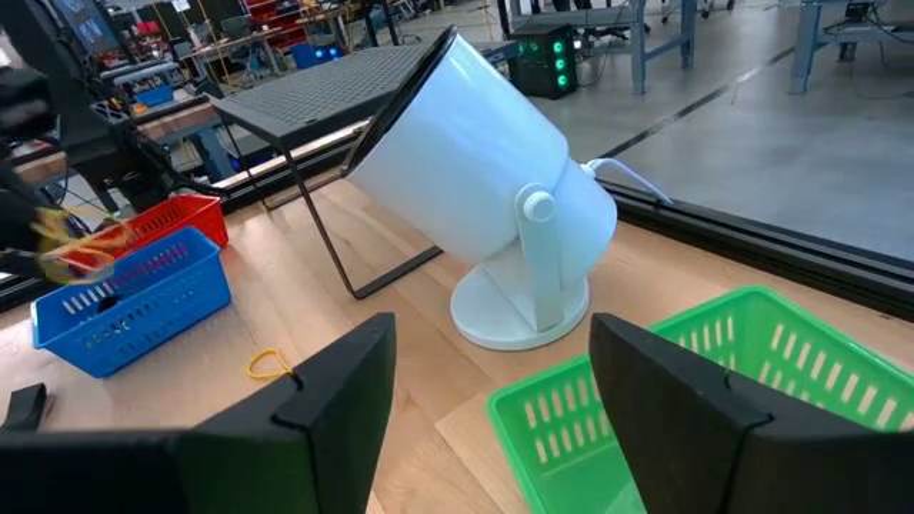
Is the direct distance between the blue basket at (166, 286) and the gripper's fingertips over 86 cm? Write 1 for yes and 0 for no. 0
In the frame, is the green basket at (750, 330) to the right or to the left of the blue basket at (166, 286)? Right
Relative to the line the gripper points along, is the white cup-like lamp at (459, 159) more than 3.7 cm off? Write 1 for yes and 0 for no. 0
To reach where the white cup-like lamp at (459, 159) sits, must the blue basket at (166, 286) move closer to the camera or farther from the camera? Closer
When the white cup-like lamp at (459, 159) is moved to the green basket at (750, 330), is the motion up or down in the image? Down
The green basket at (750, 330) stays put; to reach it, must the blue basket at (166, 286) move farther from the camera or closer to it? Closer
